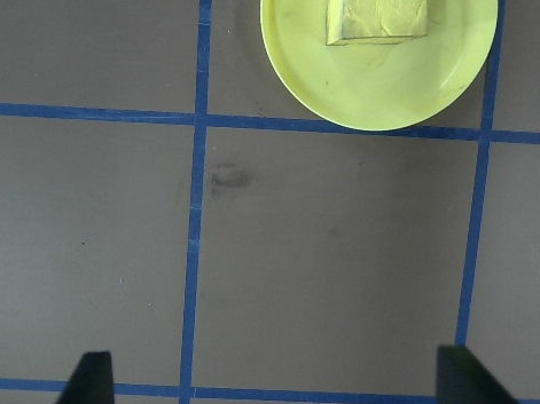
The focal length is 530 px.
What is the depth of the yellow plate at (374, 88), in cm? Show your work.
Actual size ≈ 18.3 cm
Edges: (260, 9), (497, 9)
Apparent size = 497 - 260 = 237 px
Depth = focal length * actual size / apparent size = 530 * 18.3 / 237 = 40.9 cm
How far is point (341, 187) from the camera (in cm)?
44.2
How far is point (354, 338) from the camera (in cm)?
46.0
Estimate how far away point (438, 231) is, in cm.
44.9
